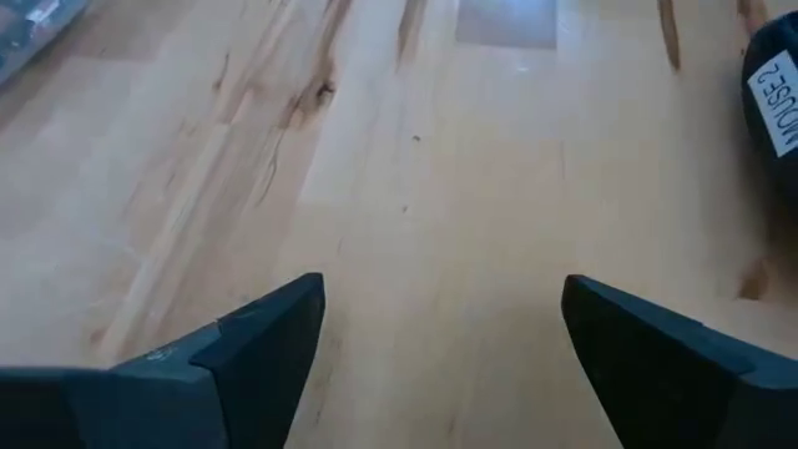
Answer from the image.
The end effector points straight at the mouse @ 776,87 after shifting 10.6 centimeters right and 5.4 centimeters up.
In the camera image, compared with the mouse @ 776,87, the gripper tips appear lower.
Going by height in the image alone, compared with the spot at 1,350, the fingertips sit higher.
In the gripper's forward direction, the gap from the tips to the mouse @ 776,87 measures 3.5 centimeters.
